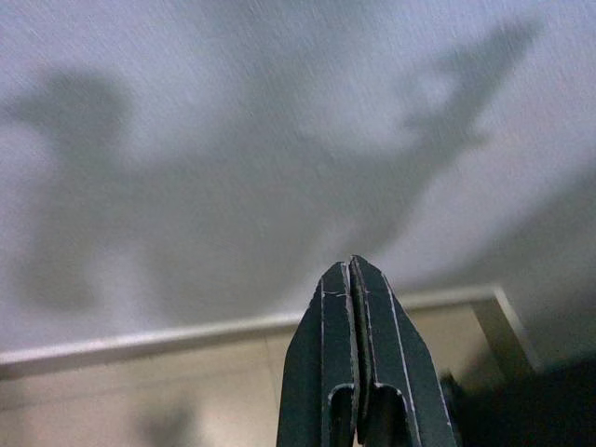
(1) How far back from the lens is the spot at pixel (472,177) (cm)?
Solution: 45 cm
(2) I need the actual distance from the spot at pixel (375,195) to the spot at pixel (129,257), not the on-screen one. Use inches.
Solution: 11 in
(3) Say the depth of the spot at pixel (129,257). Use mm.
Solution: 419 mm
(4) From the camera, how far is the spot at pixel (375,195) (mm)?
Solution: 435 mm
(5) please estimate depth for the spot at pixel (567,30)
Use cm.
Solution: 30 cm
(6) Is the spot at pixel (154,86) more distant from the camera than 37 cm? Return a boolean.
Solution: false
